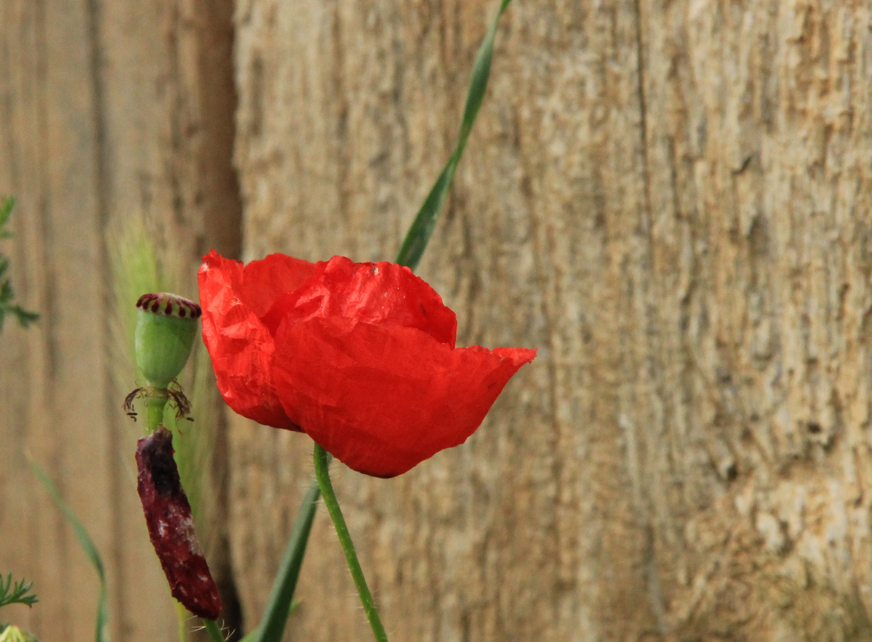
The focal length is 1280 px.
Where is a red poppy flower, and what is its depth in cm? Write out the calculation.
Position in the image: (348, 358)
Edge pixels: (201, 302), (489, 408)
Apparent size = √((489 - 201)² + (408 - 302)²) = 307 px
Real size ≈ 5.3 cm
Depth = focal length × real size / apparent size = 1280 × 5.3 / 307 = 22.1 cm
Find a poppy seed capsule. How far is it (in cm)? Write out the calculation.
Position in the image: (164, 336)
Edge pixels: (157, 387), (170, 294)
Apparent size = √((170 - 157)² + (387 - 294)²) = 94 px
Real size ≈ 1.7 cm
Depth = focal length × real size / apparent size = 1280 × 1.7 / 94 = 23.1 cm
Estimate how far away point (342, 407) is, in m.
0.216
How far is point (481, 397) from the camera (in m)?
0.217
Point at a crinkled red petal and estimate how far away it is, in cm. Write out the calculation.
Position in the image: (386, 390)
Edge pixels: (273, 377), (495, 397)
Apparent size = √((495 - 273)² + (397 - 377)²) = 223 px
Real size ≈ 3.8 cm
Depth = focal length × real size / apparent size = 1280 × 3.8 / 223 = 21.8 cm
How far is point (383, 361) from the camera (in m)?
0.213
